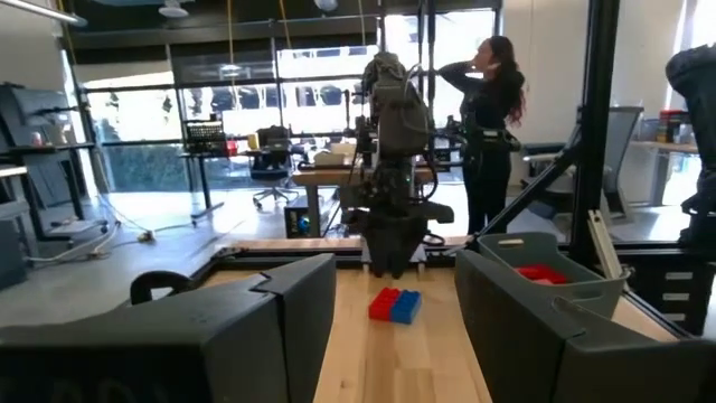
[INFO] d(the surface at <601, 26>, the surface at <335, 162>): 1678 mm
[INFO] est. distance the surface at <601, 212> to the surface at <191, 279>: 752 mm
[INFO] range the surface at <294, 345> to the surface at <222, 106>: 4867 mm
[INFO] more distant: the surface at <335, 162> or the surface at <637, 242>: the surface at <335, 162>
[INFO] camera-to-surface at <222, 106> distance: 4454 mm
